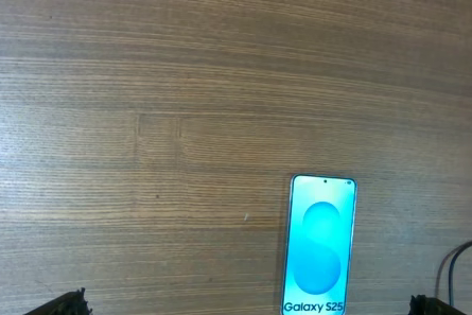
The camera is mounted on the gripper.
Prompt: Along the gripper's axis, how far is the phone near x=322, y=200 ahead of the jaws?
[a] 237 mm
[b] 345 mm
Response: [a]

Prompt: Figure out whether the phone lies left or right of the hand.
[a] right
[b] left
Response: [a]

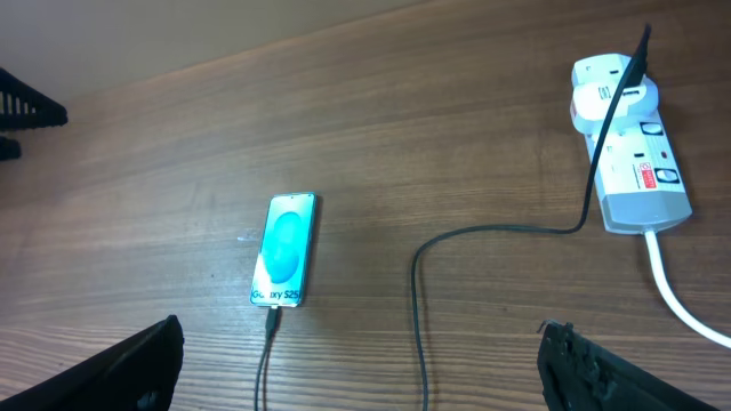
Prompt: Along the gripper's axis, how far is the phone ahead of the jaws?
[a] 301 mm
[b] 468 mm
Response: [a]

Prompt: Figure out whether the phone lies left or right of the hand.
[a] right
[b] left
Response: [b]

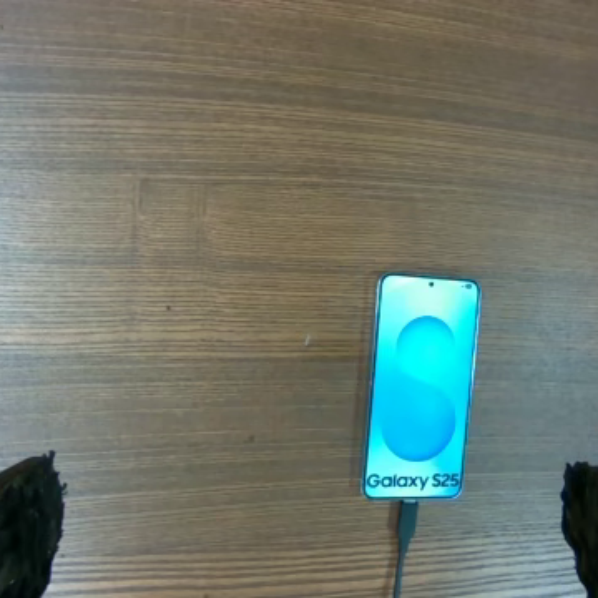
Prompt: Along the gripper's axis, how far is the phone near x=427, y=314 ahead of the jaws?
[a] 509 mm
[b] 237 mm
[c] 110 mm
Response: [b]

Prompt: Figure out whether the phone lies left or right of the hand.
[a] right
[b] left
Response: [a]

